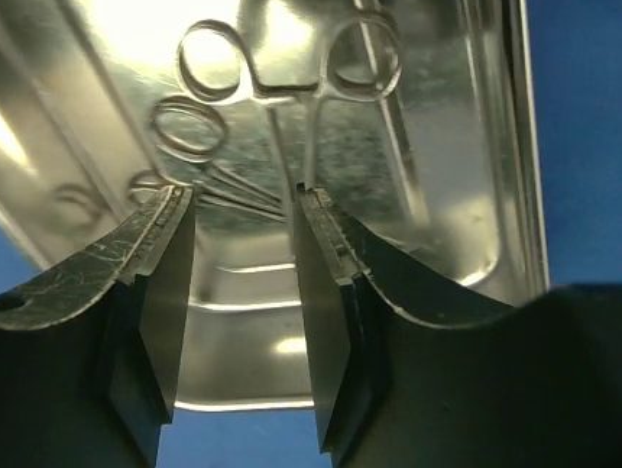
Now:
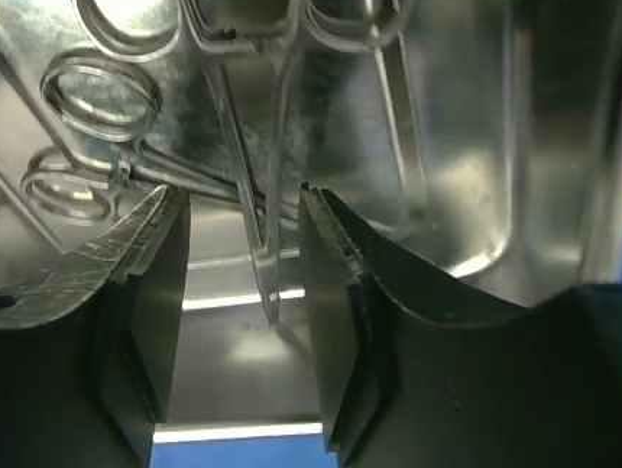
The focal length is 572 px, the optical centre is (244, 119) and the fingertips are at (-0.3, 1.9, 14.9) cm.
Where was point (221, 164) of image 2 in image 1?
[271, 185]
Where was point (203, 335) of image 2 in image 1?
[256, 331]
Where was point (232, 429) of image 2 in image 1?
[284, 402]
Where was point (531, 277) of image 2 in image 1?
[515, 284]
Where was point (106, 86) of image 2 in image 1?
[190, 123]
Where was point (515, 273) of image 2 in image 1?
[503, 283]
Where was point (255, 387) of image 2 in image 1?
[298, 372]
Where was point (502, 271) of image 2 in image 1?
[494, 282]
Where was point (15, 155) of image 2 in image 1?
[119, 175]
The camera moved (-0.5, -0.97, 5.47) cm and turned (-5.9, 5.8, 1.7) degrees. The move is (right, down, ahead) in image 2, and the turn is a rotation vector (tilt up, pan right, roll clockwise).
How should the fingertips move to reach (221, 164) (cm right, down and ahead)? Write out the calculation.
In image 1: (271, 185)
Lens distortion: small
Without the rotation = (271, 185) rotated by (5.9, -5.8, -1.7) degrees = (214, 126)
Shift in y = 126 − 164 = -38 px
Pixels from centre = 126 − 119 = 7 px
Depth = (focal length × move down − pixels from centre × move ahead) / shift = (572 × (-0.97) − 7 × 5.47) / (-38) = (-554.84 − 38.29) / (-38) = -593.13 / (-38) = 15.6 cm
Right of the camera = (x − centre x) × depth / focal length = (221 − 244) × 15.6 / 572 = -0.6 cm
Down from the camera = (y − centre y) × depth / focal length = (164 − 119) × 15.6 / 572 = 1.2 cm
Offset = (right, down, depth) − fingertips = (-0.6, 1.2, 15.6) − (-0.3, 1.9, 14.9) = (-0.3, -0.7, 0.7) cm
Is that point where the fingertips would close? maybe
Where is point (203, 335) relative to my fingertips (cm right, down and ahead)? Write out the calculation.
In image 1: (256, 331)
Lens distortion: small
Without the rotation = (256, 331) rotated by (5.9, -5.8, -1.7) degrees = (204, 267)
Shift in y = 267 − 335 = -68 px
Pixels from centre = 267 − 119 = 148 px
Depth = (focal length × move down − pixels from centre × move ahead) / shift = (572 × (-0.97) − 148 × 5.47) / (-68) = (-554.84 − 809.56) / (-68) = -1364.4 / (-68) = 20.1 cm
Right of the camera = (x − centre x) × depth / focal length = (203 − 244) × 20.1 / 572 = -1.4 cm
Down from the camera = (y − centre y) × depth / focal length = (335 − 119) × 20.1 / 572 = 7.6 cm
Offset = (right, down, depth) − fingertips = (-1.4, 7.6, 20.1) − (-0.3, 1.9, 14.9) = (-1.1, 5.7, 5.2) cm
Is that point where the fingertips would close? no
